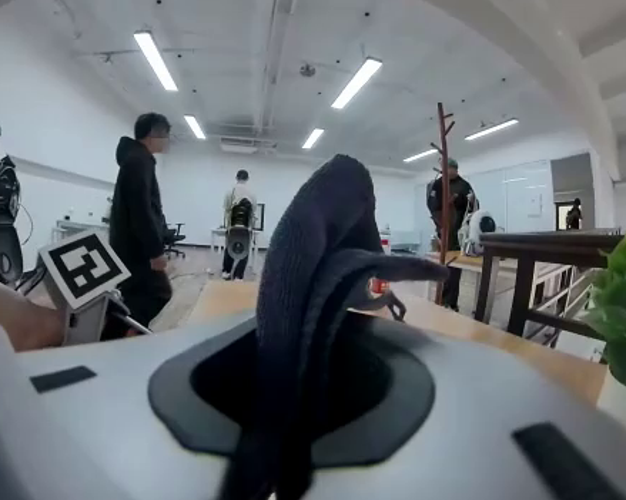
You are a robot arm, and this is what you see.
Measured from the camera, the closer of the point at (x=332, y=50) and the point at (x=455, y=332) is the point at (x=455, y=332).
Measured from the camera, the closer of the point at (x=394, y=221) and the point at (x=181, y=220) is the point at (x=181, y=220).
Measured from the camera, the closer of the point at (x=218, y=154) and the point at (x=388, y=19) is the point at (x=388, y=19).
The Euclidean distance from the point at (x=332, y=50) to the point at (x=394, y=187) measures four hundred forty centimetres.
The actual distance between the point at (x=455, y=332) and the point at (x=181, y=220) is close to five hundred fifty-two centimetres.
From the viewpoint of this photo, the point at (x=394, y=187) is six hundred thirteen centimetres away.
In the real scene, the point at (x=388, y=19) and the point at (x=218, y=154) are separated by four hundred seventy centimetres, point to point.
